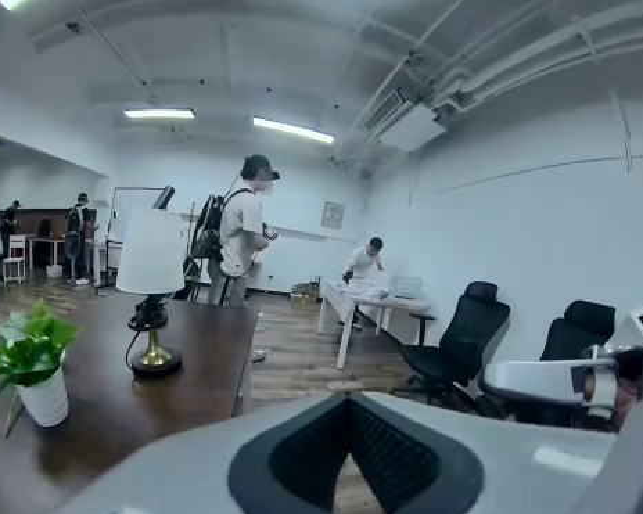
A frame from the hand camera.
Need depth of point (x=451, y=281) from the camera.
1.9 m
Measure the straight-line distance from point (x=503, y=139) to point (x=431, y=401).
2.5 m
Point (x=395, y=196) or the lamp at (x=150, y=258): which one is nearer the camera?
the lamp at (x=150, y=258)
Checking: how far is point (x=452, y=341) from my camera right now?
1.4 m
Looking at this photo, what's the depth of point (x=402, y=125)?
2.3 m
